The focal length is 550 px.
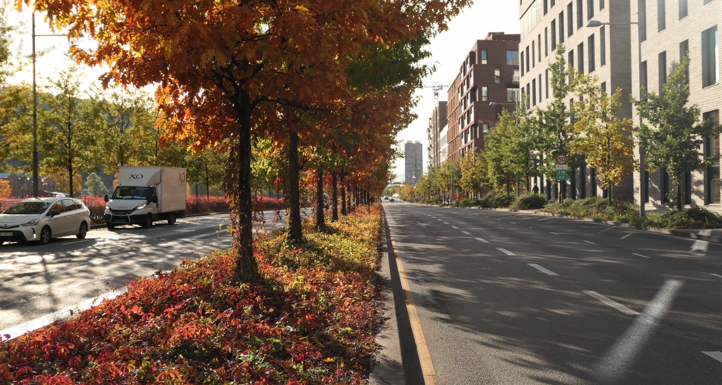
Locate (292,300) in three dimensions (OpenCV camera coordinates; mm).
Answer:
(-835, 1324, 6793)

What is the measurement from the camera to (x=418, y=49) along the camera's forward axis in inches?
619

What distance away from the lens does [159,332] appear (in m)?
5.23

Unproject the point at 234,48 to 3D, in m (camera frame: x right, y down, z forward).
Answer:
(-1.54, -1.75, 6.73)

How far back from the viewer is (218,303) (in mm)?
6352

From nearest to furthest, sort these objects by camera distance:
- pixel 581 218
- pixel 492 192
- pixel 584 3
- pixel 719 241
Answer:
1. pixel 719 241
2. pixel 581 218
3. pixel 584 3
4. pixel 492 192

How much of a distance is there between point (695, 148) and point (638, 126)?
16.8 ft

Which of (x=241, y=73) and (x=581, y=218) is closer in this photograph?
(x=241, y=73)

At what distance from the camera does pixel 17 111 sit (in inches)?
1129

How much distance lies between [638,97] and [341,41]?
2830 cm

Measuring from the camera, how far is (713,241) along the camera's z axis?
17844mm

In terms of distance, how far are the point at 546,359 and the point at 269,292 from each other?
11.1 feet

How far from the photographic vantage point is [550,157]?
133 ft

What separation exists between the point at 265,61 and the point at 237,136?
1.77 meters

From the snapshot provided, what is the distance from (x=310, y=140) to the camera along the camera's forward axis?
9.96m

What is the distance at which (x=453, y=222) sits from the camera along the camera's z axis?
3169 cm

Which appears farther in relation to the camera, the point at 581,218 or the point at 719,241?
the point at 581,218

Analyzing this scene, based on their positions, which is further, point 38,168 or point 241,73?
point 38,168

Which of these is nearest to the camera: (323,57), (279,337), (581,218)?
(279,337)

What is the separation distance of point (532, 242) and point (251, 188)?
1205 centimetres

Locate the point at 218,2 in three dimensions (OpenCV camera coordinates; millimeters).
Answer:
(-1740, -2321, 6777)

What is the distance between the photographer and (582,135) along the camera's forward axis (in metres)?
44.3

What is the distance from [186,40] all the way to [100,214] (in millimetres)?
25537
